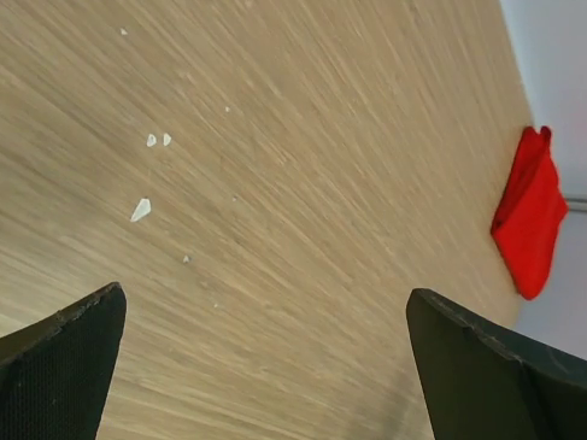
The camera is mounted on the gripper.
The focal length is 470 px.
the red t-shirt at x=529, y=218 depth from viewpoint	752 millimetres
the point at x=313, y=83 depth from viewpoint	375 millimetres
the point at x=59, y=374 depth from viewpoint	102 millimetres
